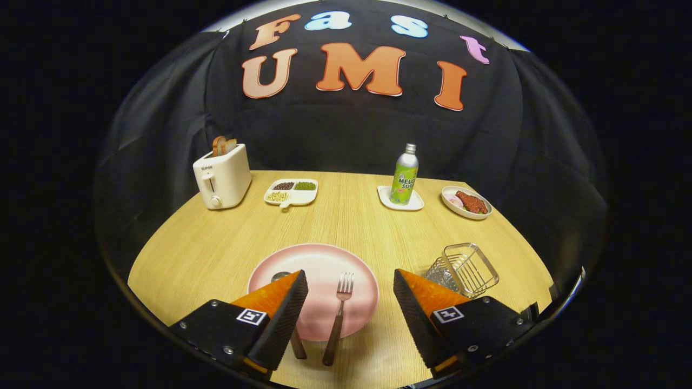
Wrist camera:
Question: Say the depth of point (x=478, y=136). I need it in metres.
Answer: Approximately 0.662 metres

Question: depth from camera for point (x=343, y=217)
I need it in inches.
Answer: Approximately 17.6 inches

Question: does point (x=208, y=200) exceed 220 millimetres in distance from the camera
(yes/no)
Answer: Yes

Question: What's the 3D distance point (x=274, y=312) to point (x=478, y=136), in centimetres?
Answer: Approximately 101.4 centimetres

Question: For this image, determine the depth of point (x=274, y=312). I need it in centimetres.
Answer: Approximately 7.5 centimetres

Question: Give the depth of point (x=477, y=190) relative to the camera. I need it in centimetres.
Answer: Approximately 83.4 centimetres

